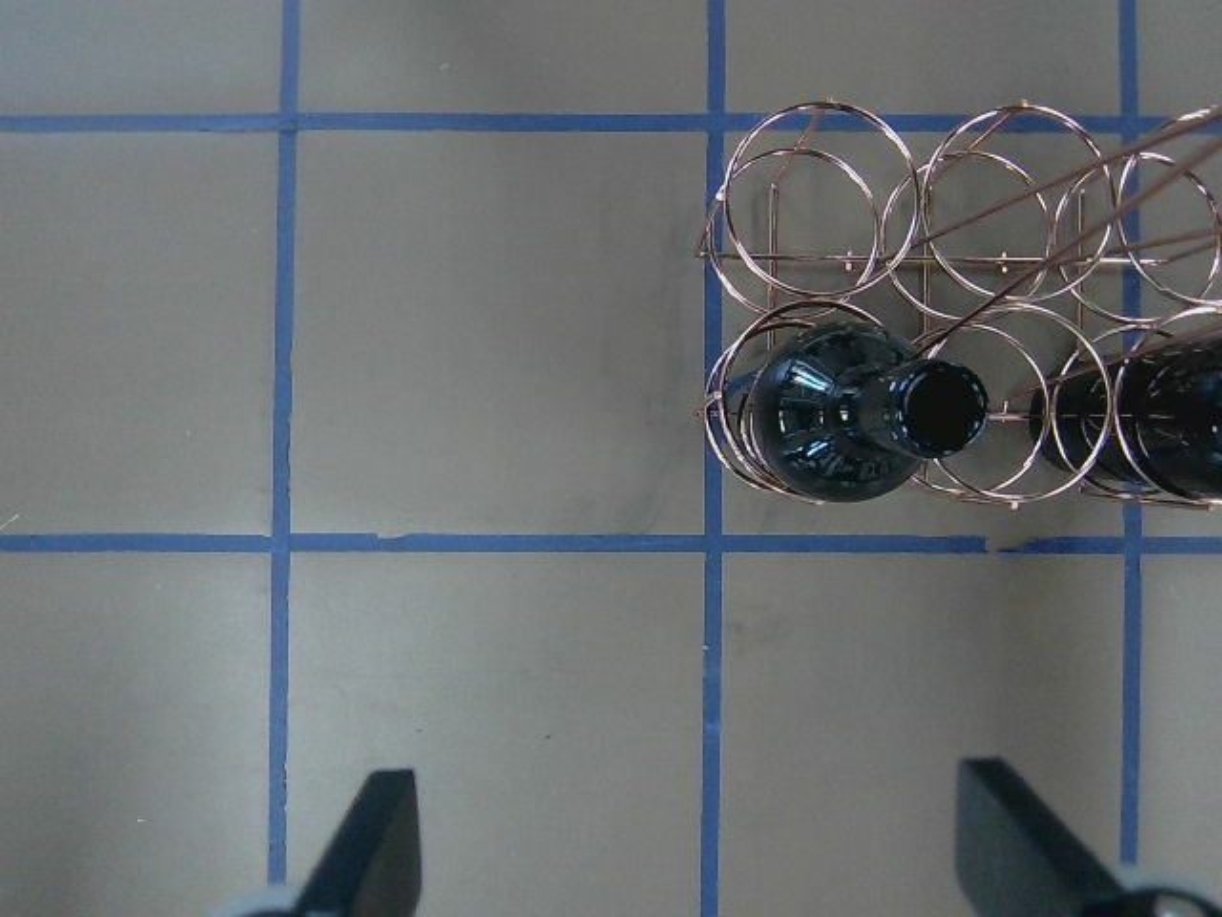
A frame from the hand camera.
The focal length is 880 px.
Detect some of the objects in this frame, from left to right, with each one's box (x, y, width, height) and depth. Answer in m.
- dark glass bottle: [747, 321, 240, 181]; 0.307 m
- dark glass bottle: [1031, 340, 191, 159]; 0.359 m

